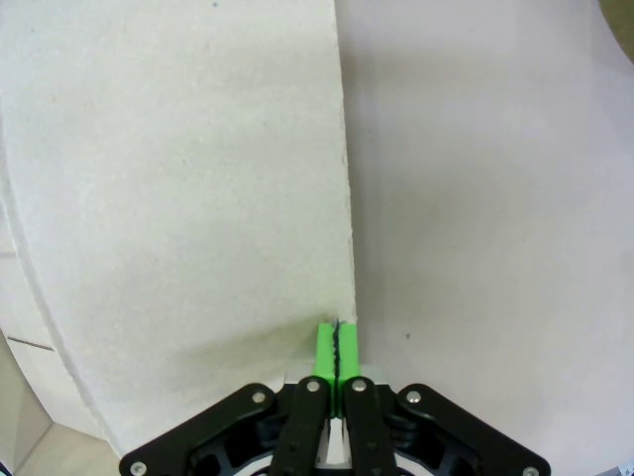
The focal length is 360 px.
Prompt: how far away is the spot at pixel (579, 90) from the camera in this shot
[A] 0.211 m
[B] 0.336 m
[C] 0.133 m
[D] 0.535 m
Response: C

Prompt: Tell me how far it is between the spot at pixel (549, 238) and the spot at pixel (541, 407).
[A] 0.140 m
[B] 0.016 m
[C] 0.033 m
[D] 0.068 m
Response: A

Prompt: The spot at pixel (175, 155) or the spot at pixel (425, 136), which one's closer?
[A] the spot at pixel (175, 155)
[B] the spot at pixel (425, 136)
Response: A

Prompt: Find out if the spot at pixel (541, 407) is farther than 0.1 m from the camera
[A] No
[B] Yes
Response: B

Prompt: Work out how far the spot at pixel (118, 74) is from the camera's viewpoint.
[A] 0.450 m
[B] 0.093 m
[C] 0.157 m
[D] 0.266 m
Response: B

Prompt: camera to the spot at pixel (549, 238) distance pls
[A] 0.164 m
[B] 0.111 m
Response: A

